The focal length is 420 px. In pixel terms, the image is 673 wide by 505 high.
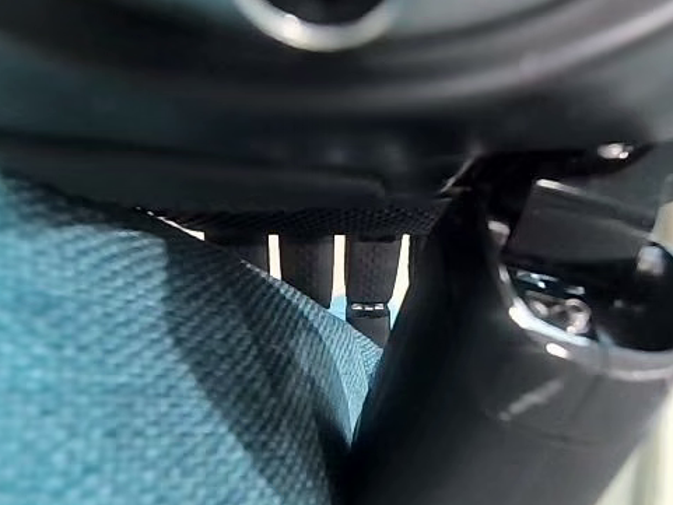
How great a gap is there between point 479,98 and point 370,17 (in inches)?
0.65

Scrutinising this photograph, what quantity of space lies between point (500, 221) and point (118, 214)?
64 mm

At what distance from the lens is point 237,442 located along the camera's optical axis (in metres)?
0.072

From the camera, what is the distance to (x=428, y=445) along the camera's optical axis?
0.068 m

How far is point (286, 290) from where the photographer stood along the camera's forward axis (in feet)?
0.309

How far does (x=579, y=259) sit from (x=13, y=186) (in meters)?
0.085

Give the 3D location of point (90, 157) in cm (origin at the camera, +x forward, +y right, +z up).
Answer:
(6.4, -3.5, 1.3)

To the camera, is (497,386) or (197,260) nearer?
(497,386)

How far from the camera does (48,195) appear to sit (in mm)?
68

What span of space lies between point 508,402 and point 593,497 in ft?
0.089

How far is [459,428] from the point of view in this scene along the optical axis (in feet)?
0.212

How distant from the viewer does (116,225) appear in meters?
0.074

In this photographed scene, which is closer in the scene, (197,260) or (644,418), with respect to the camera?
(644,418)

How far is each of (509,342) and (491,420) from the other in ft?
0.046

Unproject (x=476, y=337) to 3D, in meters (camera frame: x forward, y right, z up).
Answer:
(0.060, 0.020, -0.012)

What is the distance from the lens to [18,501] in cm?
4.8

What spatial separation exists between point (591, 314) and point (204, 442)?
2.52 inches

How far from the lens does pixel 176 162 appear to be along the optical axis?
65mm

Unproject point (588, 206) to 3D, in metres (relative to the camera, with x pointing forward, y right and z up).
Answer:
(0.062, 0.038, 0.007)

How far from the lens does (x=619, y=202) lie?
6.3 cm
